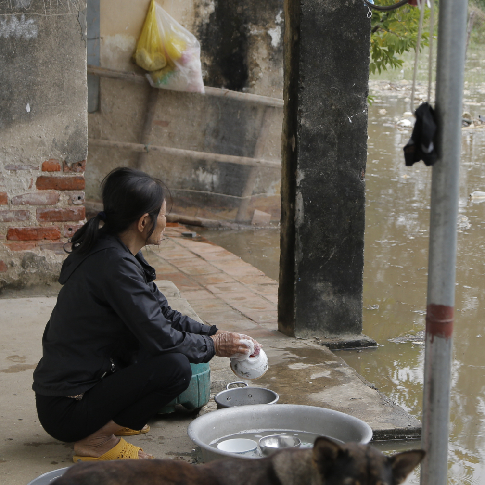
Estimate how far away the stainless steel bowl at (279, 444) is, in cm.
328.5
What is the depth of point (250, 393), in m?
3.83
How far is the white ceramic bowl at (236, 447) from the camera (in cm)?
327.2
